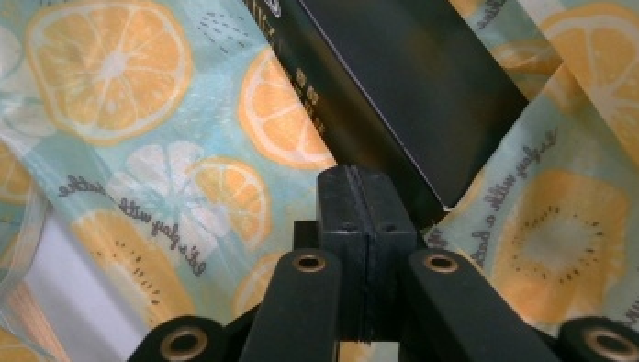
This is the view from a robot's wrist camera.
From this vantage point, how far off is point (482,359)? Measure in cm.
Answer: 5.0 cm
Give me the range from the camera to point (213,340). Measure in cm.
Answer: 5.7 cm
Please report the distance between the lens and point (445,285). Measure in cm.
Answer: 6.6 cm
